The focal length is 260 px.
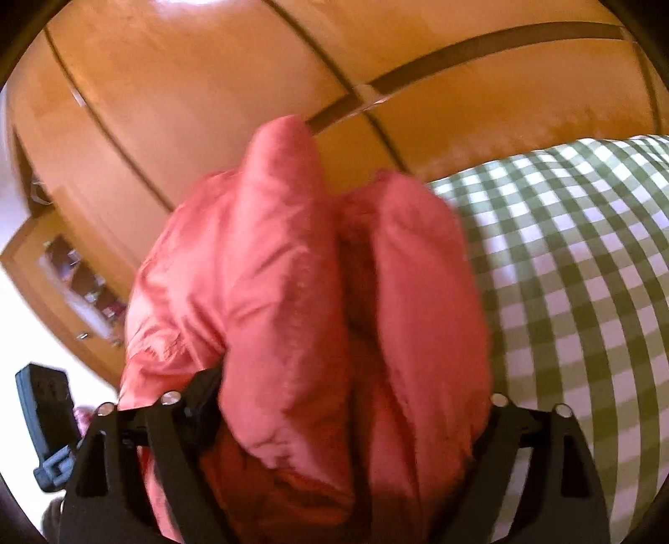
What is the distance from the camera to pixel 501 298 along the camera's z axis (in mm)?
137

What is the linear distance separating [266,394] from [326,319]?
0.028 m

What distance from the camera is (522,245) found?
0.148 meters

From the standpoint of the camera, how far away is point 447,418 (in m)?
0.063

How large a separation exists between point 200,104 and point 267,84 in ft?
0.353

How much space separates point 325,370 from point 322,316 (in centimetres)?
1.6

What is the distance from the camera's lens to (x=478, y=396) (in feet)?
0.220

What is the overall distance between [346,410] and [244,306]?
45 mm

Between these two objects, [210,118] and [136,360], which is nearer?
[136,360]

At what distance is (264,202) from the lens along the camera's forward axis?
89 millimetres

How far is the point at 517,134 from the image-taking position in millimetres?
208

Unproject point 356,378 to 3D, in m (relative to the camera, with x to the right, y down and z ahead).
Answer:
(0.007, 0.030, 0.078)

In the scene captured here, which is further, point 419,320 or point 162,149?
point 162,149

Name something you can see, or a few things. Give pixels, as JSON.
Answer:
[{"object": "checked bedcover", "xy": [586, 293]}]

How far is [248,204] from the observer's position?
0.093m

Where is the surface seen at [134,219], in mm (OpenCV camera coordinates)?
(-467, -145, 459)

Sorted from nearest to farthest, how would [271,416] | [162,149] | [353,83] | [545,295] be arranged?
[271,416] < [545,295] < [353,83] < [162,149]

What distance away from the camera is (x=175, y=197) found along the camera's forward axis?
1.295 feet
